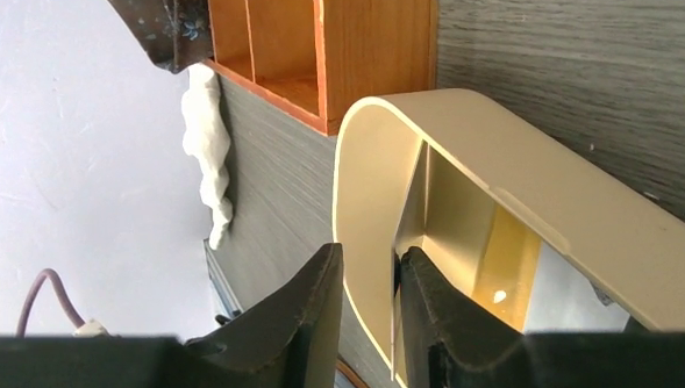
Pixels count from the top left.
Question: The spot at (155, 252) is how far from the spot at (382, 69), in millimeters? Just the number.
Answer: 794

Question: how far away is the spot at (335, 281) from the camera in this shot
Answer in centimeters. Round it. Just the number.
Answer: 12

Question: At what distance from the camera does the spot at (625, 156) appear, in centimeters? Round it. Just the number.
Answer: 13

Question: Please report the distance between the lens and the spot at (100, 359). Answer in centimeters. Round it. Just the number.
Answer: 3

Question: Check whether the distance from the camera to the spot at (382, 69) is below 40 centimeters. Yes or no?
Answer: Yes

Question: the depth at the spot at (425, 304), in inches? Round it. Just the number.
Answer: 4

